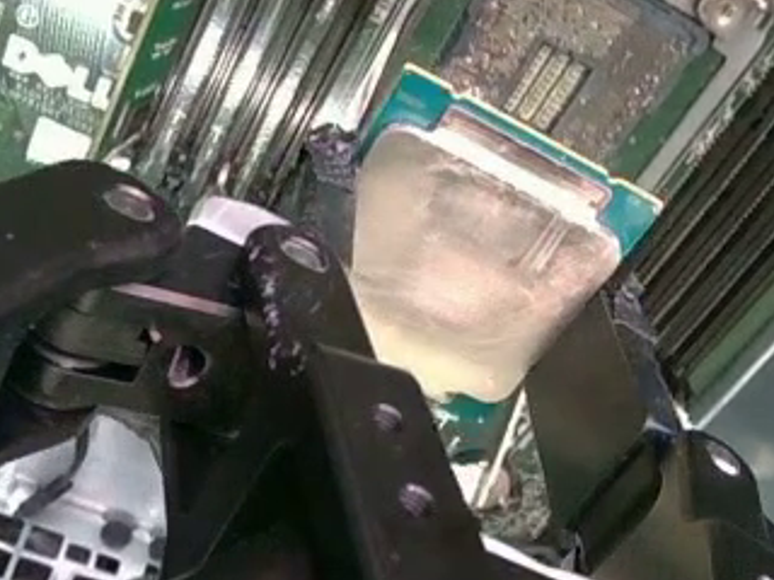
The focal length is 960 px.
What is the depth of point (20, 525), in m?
0.31
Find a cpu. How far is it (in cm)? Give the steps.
Location: (475, 267)
Edges: (353, 190), (573, 313)
Size in the image = √((573 - 353)² + (313 - 190)²) = 252 px
True size ≈ 4.0 cm
Depth = focal length · true size / size in the image = 960 · 4.0 / 252 = 15.2 cm
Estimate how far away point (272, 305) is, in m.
0.10
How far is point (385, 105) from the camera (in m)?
0.13
